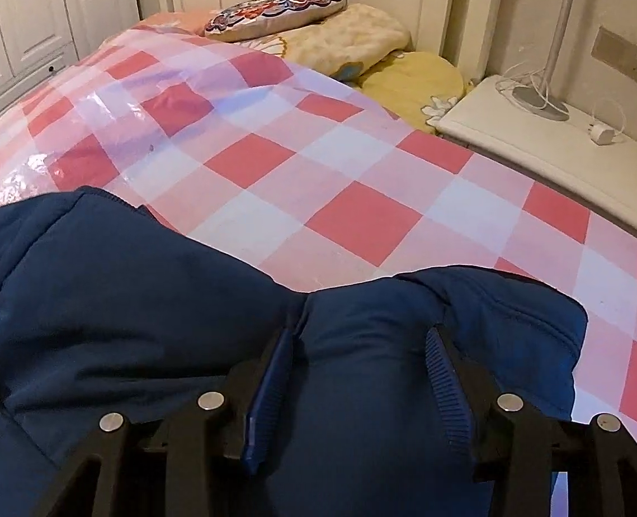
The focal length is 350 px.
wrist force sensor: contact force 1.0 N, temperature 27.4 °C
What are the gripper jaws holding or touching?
A piece of padded fabric

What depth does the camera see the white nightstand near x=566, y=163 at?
About 50.0 cm.

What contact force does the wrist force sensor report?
The wrist force sensor reports a contact force of 1.0 N.

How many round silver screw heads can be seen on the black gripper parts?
There are four round silver screw heads.

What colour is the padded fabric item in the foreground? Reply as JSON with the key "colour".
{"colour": "navy blue"}

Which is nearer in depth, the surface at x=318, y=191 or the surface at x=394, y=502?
The surface at x=394, y=502.

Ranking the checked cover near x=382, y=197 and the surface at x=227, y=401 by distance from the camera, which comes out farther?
The checked cover near x=382, y=197.

